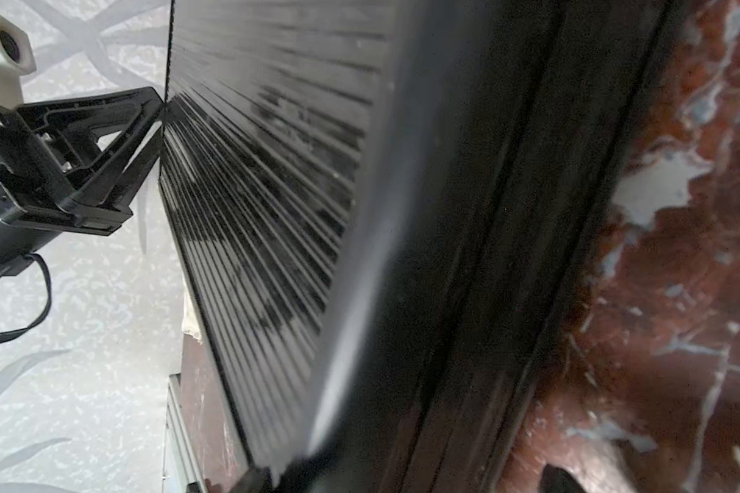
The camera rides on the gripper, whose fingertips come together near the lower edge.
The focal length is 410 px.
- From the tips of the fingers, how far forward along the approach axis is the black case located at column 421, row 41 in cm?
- 0.5 centimetres.
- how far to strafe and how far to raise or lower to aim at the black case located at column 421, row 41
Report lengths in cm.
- Right 0.2 centimetres, up 8.6 centimetres.
